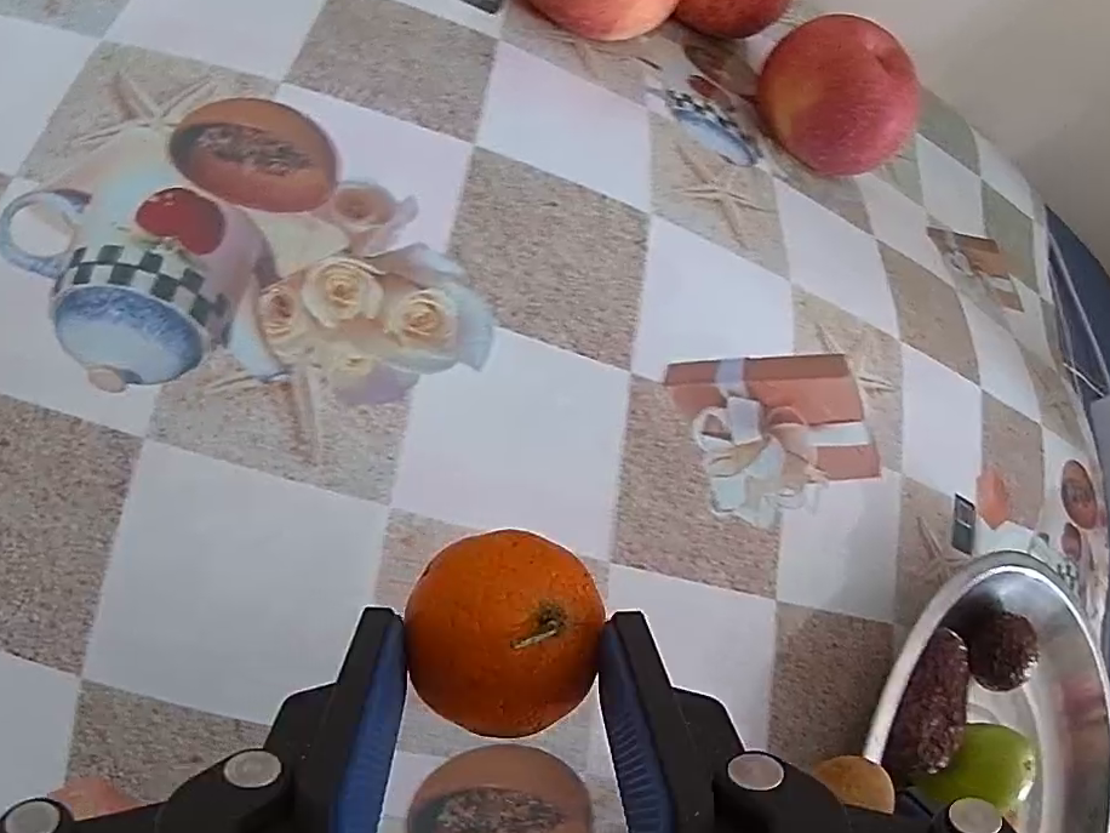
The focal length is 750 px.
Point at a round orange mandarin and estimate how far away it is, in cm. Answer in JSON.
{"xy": [507, 632], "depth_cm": 11.0}
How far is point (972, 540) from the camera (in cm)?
27.3
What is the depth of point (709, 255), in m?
0.249
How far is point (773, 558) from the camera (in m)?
0.227
